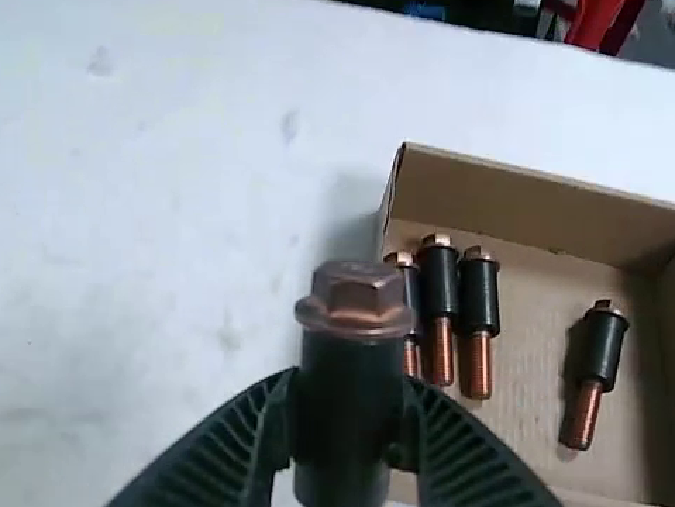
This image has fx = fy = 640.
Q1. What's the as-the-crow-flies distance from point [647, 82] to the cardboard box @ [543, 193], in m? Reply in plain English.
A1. The distance of point [647, 82] from the cardboard box @ [543, 193] is about 0.170 m.

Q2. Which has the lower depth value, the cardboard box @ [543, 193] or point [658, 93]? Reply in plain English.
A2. Comparing the cardboard box @ [543, 193] with point [658, 93], the nearer to the camera is the cardboard box @ [543, 193].

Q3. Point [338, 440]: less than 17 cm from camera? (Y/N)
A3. Y

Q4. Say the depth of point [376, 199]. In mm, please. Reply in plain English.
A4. In camera coordinates, point [376, 199] has a depth of 337 mm.

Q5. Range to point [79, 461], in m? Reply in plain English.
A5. Point [79, 461] sits 0.248 m from the camera.

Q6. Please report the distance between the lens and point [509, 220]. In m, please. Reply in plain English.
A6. The camera is separated from point [509, 220] by 0.319 m.

